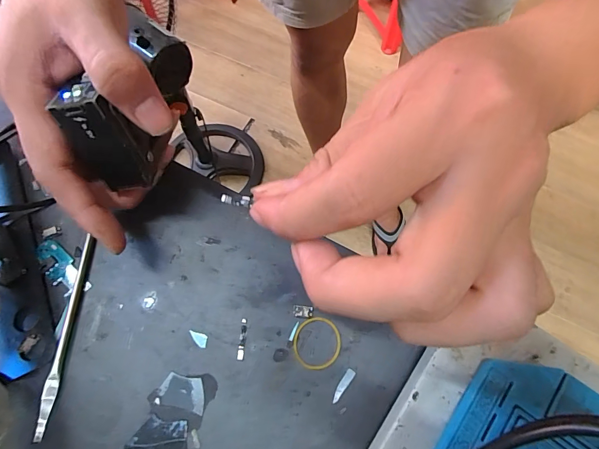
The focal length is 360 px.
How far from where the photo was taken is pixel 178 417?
0.197m

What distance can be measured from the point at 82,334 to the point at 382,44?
1306 millimetres

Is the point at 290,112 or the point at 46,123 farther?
the point at 290,112

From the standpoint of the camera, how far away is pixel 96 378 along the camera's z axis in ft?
0.676

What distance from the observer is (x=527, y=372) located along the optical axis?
0.169m

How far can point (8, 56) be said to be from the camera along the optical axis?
0.572 ft

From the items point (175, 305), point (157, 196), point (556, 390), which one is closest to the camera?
point (556, 390)

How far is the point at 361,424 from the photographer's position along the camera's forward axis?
19.4 cm

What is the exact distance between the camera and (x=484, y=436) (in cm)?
15.9

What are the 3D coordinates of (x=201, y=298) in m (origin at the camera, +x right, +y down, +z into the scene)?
(-0.061, 0.046, 0.222)

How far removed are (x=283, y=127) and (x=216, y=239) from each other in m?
1.045

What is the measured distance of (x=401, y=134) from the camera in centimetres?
10.8

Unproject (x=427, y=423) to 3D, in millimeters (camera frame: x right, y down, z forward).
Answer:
(62, 96, 172)

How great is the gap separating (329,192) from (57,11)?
158mm

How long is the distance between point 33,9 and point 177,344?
0.610ft

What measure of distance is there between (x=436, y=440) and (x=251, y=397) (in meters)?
0.097

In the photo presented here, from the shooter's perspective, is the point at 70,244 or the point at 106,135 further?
the point at 70,244

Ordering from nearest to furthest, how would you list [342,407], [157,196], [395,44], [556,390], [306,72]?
1. [556,390]
2. [342,407]
3. [157,196]
4. [306,72]
5. [395,44]

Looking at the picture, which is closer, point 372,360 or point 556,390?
point 556,390

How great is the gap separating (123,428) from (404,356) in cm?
16.0

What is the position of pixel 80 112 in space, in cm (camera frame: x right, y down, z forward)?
(-10.5, -5.4, 17.3)

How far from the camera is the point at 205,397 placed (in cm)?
20.0

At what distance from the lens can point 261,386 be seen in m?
0.202
